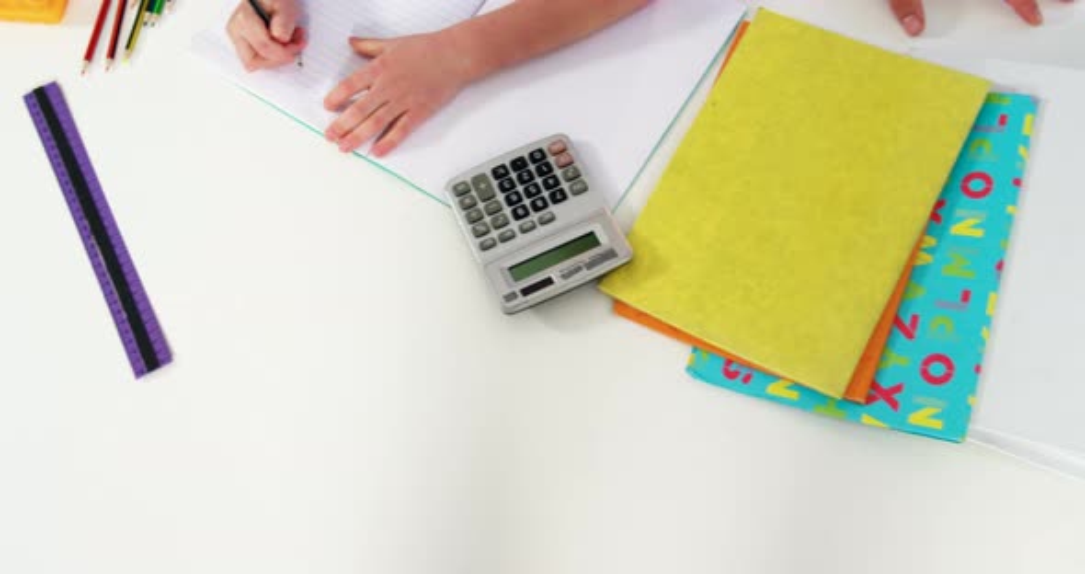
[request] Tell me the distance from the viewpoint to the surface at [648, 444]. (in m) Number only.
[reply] 1.021
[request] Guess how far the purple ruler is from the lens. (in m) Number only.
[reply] 1.129
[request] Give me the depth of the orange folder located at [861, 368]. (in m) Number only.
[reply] 1.011
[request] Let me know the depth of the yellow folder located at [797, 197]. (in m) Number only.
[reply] 1.073
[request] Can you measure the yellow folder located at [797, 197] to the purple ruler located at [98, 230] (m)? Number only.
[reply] 0.680
